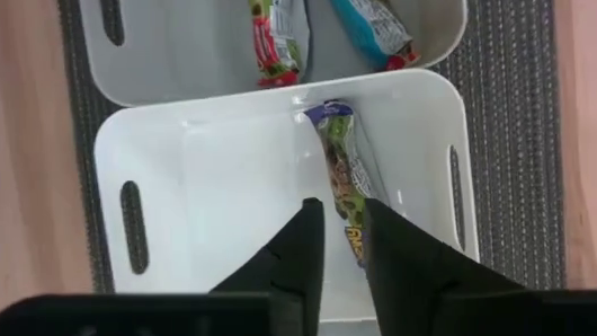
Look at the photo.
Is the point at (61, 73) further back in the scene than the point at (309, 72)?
yes
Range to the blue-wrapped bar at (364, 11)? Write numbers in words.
twenty-two centimetres
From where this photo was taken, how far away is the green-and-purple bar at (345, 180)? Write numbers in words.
twenty-three centimetres
